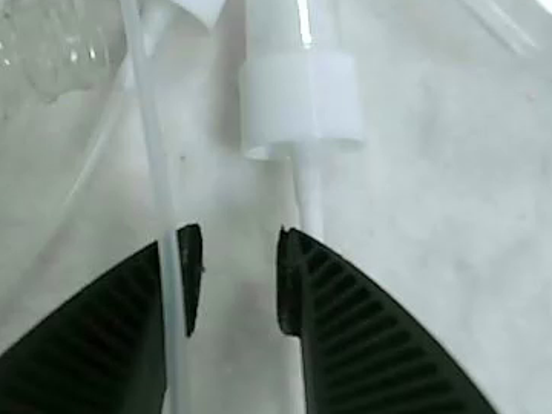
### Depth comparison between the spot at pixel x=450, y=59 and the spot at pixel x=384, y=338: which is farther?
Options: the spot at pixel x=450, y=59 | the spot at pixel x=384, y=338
the spot at pixel x=450, y=59

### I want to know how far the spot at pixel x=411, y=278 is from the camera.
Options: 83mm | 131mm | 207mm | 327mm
131mm

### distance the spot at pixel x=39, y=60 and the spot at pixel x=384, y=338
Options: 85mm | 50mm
85mm

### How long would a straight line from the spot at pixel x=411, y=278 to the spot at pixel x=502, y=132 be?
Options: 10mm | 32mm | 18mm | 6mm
32mm

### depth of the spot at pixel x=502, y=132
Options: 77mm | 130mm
130mm

